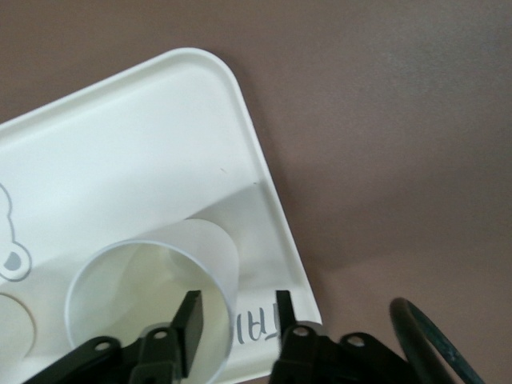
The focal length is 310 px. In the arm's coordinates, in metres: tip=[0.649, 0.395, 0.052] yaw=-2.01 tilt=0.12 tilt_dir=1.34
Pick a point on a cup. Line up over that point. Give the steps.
Cup: pixel (132, 287)
Where the gripper would land: (237, 305)
Offset right in the image ~ -0.063 m
Offset up in the image ~ 0.005 m
Image right, in the arm's axes = (cos(yaw), sin(yaw)) = (cos(-2.01), sin(-2.01)) = (-0.425, -0.905)
Image up, in the arm's axes = (-sin(yaw), cos(yaw)) = (0.905, -0.425)
Move = offset right * image right + offset up * image up = -0.063 * (-0.425, -0.905) + 0.005 * (0.905, -0.425) = (0.031, 0.055) m
Goal = tip + move = (0.649, 0.395) + (0.031, 0.055) = (0.680, 0.450) m
Distance to move = sqrt(0.031**2 + 0.055**2) = 0.063 m
Lined up to begin with (within 0.02 m)? 0.063 >= 0.02, so no
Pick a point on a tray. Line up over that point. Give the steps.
Tray: pixel (150, 148)
Where the gripper would land: (237, 305)
Offset right in the image ~ -0.064 m
Offset up in the image ~ 0.085 m
Image right, in the arm's axes = (cos(yaw), sin(yaw)) = (cos(-2.01), sin(-2.01)) = (-0.425, -0.905)
Image up, in the arm's axes = (-sin(yaw), cos(yaw)) = (0.905, -0.425)
Move = offset right * image right + offset up * image up = -0.064 * (-0.425, -0.905) + 0.085 * (0.905, -0.425) = (0.104, 0.022) m
Goal = tip + move = (0.649, 0.395) + (0.104, 0.022) = (0.753, 0.417) m
Distance to move = sqrt(0.104**2 + 0.022**2) = 0.106 m
Lined up to begin with (within 0.02 m)? 0.106 >= 0.02, so no
